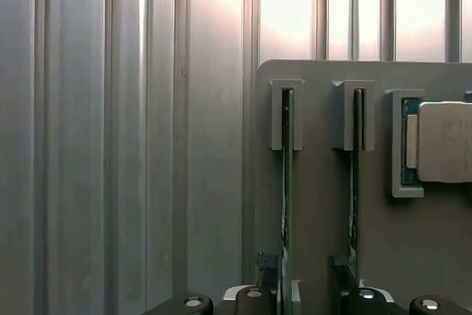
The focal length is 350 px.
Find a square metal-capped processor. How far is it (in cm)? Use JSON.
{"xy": [452, 128], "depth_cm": 18.7}
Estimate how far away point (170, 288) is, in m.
0.203
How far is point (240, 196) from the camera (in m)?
0.204
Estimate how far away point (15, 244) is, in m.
0.200
